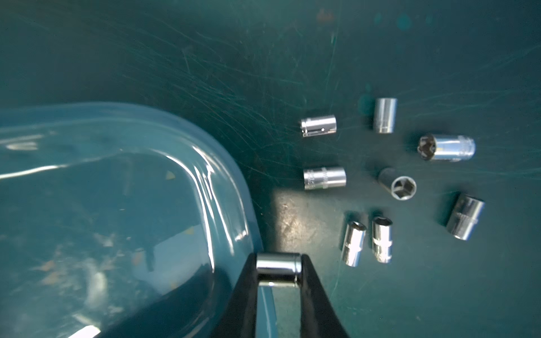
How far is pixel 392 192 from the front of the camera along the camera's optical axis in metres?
0.115

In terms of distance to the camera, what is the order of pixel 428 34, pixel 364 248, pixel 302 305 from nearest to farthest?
pixel 302 305
pixel 428 34
pixel 364 248

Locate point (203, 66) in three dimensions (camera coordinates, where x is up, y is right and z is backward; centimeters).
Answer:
(5.9, -4.3, -12.4)

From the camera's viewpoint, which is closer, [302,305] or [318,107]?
[302,305]

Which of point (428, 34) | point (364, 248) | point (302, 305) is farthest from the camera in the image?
point (364, 248)

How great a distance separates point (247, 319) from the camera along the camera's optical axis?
6.8 cm

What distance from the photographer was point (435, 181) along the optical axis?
0.414ft

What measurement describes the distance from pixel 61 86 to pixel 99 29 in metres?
0.048

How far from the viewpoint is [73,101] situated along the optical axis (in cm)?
13.5

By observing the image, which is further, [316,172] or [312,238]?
[312,238]

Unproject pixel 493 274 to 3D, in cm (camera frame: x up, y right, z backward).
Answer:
(-7.4, 16.1, -13.5)

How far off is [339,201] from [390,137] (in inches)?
2.01

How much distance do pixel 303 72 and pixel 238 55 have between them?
4.2 centimetres

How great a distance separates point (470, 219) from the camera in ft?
0.407

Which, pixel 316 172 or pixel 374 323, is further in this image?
pixel 374 323

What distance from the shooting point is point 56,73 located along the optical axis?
0.132 meters

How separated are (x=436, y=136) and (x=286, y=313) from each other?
16.3 centimetres

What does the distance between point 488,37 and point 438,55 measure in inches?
1.05

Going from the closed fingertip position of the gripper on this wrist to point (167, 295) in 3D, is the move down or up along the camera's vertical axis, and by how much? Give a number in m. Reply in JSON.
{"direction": "down", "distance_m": 0.046}

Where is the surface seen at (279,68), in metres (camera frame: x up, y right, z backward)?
(0.056, 0.007, -0.120)

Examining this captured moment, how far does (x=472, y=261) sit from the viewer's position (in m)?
0.135

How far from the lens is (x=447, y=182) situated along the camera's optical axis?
12.5cm

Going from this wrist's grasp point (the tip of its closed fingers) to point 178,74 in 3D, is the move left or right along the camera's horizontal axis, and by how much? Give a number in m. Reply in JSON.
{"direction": "left", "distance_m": 0.065}

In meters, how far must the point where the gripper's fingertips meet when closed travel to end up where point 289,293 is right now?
0.076

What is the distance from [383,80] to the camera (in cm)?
11.7

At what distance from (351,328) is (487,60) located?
196 millimetres

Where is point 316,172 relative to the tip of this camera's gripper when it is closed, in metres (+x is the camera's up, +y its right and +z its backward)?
(0.046, 0.025, -0.027)
